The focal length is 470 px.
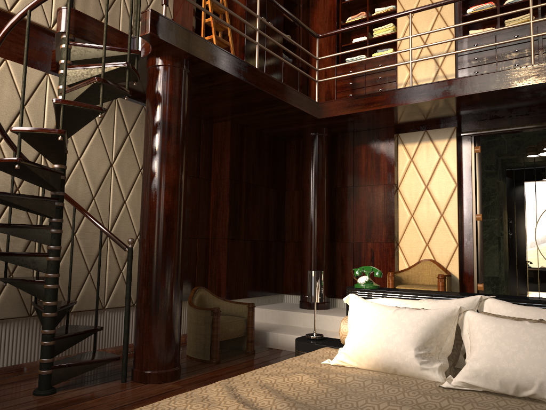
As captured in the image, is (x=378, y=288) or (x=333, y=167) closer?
(x=378, y=288)

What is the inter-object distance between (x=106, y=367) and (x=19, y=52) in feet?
7.78

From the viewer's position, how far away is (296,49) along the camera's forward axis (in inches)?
226

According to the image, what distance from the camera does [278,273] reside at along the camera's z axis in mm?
5481

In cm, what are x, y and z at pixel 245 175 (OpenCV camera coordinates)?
(-30, -31, 502)

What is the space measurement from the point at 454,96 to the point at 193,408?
11.4 feet

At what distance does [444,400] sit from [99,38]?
2.92 m

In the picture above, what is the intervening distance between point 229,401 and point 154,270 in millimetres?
1769

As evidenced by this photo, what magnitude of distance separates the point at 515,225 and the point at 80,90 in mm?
5428

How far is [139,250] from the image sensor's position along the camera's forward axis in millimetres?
3223

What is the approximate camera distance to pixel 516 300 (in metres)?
2.29

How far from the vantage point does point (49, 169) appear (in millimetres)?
2786

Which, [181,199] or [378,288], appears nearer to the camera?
[378,288]

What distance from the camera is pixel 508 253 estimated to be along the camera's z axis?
19.9ft

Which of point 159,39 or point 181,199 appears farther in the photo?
point 181,199

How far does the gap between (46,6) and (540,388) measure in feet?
12.6

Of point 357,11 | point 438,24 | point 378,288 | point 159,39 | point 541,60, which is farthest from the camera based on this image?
point 357,11

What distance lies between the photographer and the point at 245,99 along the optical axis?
4179 mm

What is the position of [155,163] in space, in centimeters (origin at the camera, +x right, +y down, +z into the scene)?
(-80, -28, 321)

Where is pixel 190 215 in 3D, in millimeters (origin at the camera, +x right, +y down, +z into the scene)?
(-812, 102, 4659)

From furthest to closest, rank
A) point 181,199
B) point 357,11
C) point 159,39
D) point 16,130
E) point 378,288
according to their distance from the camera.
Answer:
point 357,11 > point 181,199 > point 159,39 > point 378,288 > point 16,130

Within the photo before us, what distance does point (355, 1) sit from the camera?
5.70m

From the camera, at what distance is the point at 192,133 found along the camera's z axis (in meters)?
4.73
